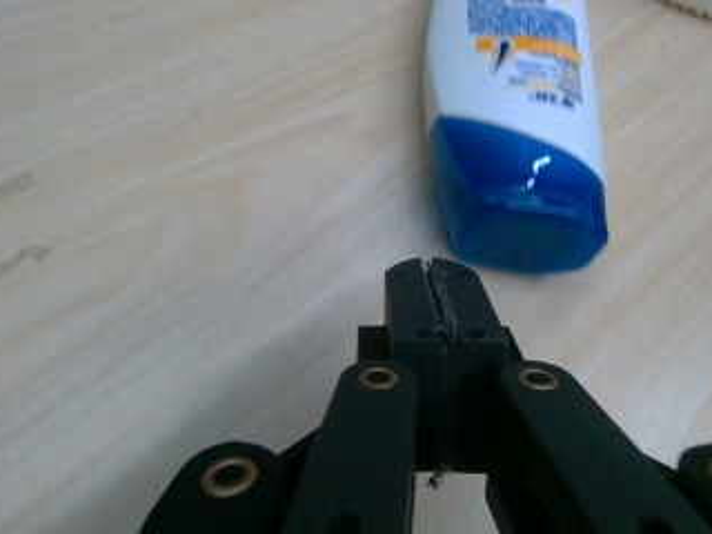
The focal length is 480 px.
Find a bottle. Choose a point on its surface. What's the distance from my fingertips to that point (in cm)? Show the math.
Where the fingertips would meet: at (426, 299), depth ~ 11.4 cm
Bottle: at (510, 99), depth ~ 14.6 cm
Ahead = object depth - fingertip depth = 14.6 - 11.4 = 3.2 cm
Right of the fingertips ~ 2.8 cm
Down from the fingertips ~ -5.9 cm
Total distance = sqrt(ahead**2 + right**2 + down**2) = sqrt(3.2**2 + 2.8**2 + (-5.9)**2) = 7.3 cm
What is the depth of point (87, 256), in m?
0.14
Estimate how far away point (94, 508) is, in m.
0.11
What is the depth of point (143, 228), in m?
0.14
